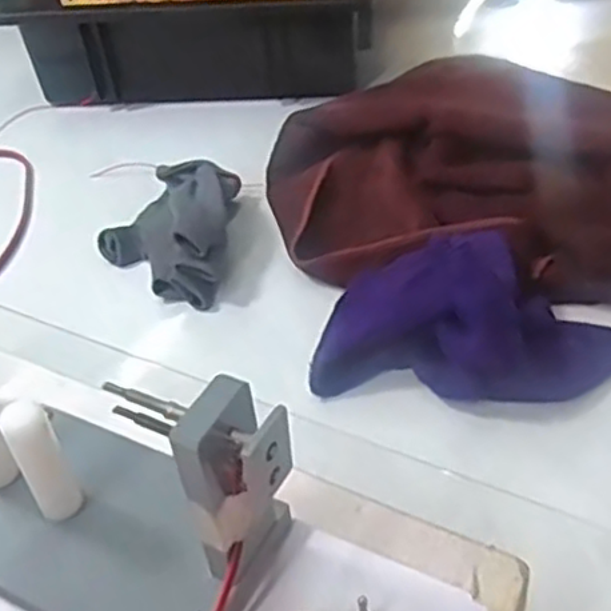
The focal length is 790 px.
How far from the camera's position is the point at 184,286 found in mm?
482

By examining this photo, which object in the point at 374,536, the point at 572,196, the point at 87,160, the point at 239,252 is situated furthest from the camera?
the point at 87,160

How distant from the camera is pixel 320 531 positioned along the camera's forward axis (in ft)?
0.95

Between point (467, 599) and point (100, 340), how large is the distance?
28.4cm

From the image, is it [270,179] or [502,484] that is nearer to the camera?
[502,484]

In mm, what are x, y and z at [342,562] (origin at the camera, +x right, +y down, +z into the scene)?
(13, 90, 280)

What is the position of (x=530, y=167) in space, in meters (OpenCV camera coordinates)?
(0.142, -0.087, 0.495)

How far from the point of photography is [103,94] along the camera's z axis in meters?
0.68

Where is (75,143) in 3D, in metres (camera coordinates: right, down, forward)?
(-0.187, -0.132, 0.652)

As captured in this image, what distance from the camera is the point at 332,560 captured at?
0.28 meters

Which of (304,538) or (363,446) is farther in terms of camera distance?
(363,446)

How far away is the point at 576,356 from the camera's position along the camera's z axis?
15.81 inches

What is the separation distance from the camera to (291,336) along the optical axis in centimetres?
46.7

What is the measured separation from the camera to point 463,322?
0.40 m

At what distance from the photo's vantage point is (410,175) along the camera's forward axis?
52.5 cm

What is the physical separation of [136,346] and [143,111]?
0.28 meters

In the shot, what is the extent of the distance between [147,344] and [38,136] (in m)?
0.28

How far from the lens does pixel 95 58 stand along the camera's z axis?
662 millimetres

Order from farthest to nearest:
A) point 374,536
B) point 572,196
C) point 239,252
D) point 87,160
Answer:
point 87,160 → point 239,252 → point 572,196 → point 374,536

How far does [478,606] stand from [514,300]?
7.38 inches

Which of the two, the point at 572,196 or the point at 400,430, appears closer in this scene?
the point at 400,430

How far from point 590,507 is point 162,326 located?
26.1cm

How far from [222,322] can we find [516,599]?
0.867 feet
